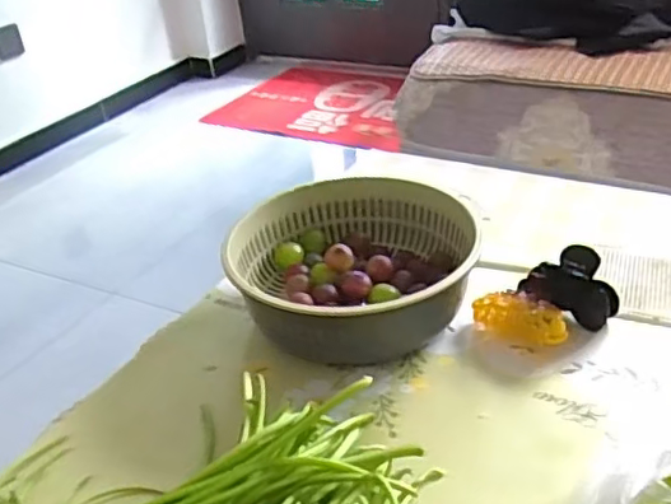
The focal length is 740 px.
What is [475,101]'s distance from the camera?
1378mm

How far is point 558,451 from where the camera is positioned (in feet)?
1.70

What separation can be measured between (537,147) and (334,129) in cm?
117.1

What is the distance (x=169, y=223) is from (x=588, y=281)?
68.15 inches

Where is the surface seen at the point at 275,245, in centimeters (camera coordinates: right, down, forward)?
(-5.8, -0.7, 72.1)

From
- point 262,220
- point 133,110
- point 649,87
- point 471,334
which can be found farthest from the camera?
point 133,110

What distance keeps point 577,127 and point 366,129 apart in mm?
1132

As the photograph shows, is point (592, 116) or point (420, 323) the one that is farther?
point (592, 116)

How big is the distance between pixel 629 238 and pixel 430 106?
73.0 cm

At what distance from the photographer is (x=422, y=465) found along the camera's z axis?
0.51 meters

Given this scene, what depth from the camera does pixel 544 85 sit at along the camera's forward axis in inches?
51.18

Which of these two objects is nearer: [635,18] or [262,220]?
[262,220]

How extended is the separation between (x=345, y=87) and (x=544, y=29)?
1.38 m

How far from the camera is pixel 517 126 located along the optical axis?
1.31 m

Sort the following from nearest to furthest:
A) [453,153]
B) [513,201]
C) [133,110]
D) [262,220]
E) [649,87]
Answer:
[262,220] < [513,201] < [649,87] < [453,153] < [133,110]

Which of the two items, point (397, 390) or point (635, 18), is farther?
point (635, 18)

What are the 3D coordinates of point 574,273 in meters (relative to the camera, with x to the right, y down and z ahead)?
(0.206, 0.018, 0.627)

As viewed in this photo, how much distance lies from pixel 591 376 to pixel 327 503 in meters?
0.25

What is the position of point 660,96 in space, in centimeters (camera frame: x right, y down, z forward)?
(52.9, -25.4, 119.1)

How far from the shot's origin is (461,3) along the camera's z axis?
62.10 inches

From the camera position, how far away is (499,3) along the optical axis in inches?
59.61

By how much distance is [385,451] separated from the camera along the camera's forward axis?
0.48m

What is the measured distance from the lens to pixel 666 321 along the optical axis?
0.63 meters
